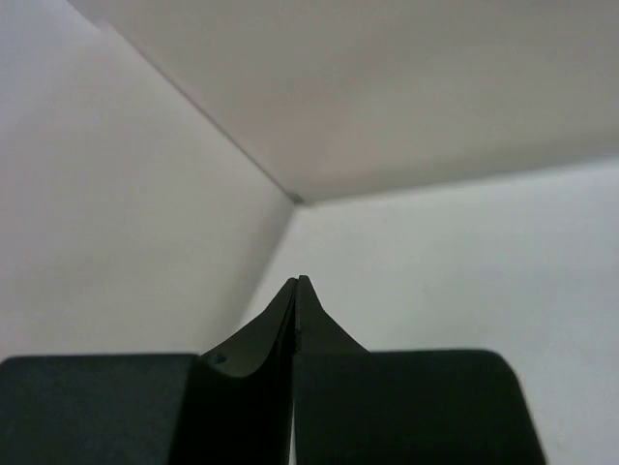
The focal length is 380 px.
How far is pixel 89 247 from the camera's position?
704 mm

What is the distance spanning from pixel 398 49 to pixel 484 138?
0.195 metres

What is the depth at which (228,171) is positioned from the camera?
0.919 metres

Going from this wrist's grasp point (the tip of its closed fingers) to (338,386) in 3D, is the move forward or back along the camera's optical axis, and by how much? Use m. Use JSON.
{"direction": "back", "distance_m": 0.117}

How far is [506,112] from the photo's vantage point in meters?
0.536

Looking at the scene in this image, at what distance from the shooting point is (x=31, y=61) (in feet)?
2.114

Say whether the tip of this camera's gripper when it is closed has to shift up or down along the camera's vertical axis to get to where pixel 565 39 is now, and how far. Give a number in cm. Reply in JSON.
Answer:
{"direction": "up", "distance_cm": 24.1}

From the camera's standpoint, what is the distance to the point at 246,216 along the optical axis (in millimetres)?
953

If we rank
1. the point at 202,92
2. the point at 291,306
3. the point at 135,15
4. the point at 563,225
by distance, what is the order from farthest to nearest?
the point at 202,92
the point at 135,15
the point at 563,225
the point at 291,306

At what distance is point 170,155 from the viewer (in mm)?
817

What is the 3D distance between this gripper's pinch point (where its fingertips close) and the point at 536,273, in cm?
44.5

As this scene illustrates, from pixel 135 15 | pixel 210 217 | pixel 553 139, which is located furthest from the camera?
pixel 210 217

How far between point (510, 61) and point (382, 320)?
1.301 feet

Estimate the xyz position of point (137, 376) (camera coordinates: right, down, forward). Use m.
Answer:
(-0.015, 0.012, 0.033)

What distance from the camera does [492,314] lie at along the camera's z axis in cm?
49.0

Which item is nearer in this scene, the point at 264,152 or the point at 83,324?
the point at 83,324

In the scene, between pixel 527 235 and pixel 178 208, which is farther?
pixel 178 208

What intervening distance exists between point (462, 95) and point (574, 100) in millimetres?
136

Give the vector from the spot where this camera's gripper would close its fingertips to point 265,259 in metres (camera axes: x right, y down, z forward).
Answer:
(-0.105, 0.037, 0.770)

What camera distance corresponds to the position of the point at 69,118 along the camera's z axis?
2.239ft

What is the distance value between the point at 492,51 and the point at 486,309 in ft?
1.074

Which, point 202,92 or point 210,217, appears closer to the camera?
point 202,92

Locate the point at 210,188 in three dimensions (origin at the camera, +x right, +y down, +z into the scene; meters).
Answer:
(-0.234, -0.110, 0.885)

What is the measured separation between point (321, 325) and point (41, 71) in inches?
31.19

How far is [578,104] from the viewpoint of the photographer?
48.2 cm

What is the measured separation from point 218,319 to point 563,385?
27.22 inches

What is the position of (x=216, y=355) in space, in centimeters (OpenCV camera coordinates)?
(-1.9, 2.4, 7.8)
